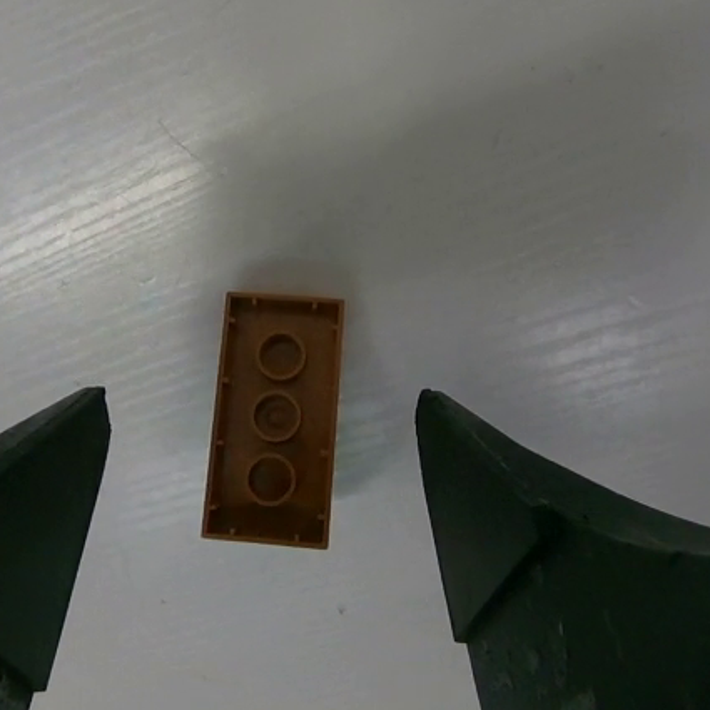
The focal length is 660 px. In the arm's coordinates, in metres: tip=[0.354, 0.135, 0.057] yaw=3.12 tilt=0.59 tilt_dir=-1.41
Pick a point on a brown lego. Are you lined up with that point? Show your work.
Brown lego: pixel (279, 365)
Where the gripper would land: (273, 375)
Offset right in the picture ≈ 0.001 m
Offset up in the picture ≈ 0.002 m
Picture right, in the arm's axes = (cos(yaw), sin(yaw)) = (cos(3.12), sin(3.12)) = (-1.000, 0.022)
Picture up, in the arm's axes = (-sin(yaw), cos(yaw)) = (-0.022, -1.000)
Move = offset right · picture right + offset up · picture up = 0.001 · (-1.000, 0.022) + 0.002 · (-0.022, -1.000) = (-0.001, -0.002) m
Target = tip + move = (0.354, 0.135) + (-0.001, -0.002) = (0.353, 0.133) m
Distance to move = √((-0.001)² + (-0.002)²) = 0.002 m
Lined up (within 0.02 m)? 0.002 < 0.02, so yes
